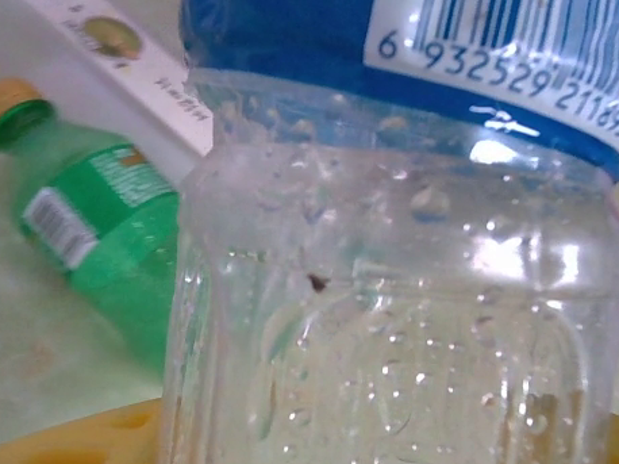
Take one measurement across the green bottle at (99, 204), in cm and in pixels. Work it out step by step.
Physical span ≈ 5.4 cm
Edges: (46, 254), (146, 161)
Apparent span = sqrt((146 - 46)^2 + (254 - 161)^2) = 137 px
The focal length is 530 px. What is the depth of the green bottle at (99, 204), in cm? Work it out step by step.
Distance from the camera = focal length * physical span / apparent span = 530 * 5.4 / 137 = 20.9 cm
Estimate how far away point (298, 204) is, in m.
0.062
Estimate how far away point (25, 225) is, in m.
0.210
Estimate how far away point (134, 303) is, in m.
0.205
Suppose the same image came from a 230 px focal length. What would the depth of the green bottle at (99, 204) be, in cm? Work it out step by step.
Distance from the camera = focal length * physical span / apparent span = 230 * 5.4 / 137 = 9.1 cm
